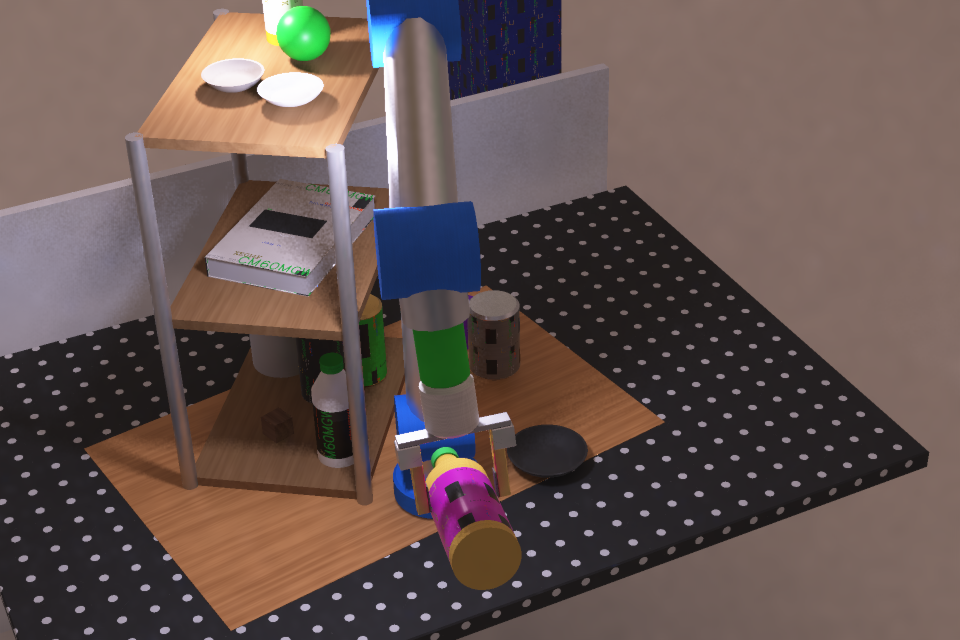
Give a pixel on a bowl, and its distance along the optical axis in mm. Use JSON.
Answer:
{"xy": [290, 89], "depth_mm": 1982}

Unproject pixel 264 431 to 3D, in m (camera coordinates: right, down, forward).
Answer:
(-0.292, 0.151, 2.251)

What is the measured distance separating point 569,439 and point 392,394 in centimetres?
26.5

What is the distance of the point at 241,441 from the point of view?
2.247 m

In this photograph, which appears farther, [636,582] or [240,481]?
[636,582]

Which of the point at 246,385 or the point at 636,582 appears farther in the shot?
the point at 636,582

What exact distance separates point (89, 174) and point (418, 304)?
107.31 inches

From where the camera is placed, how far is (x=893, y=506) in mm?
3028

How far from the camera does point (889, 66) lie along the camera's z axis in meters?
4.502

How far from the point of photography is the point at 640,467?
2203mm

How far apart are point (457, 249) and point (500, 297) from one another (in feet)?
2.620

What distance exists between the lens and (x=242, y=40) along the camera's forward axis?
2.108 m

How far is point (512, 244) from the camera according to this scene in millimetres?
2670

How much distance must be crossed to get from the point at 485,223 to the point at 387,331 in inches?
16.83

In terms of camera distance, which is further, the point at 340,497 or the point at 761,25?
the point at 761,25

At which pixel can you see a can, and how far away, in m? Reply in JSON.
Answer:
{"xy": [494, 335], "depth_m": 2.320}

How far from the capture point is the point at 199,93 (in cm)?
198.9

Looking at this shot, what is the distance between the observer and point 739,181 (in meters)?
4.013

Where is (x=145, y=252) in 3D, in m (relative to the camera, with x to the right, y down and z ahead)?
(-0.398, -0.080, 1.981)
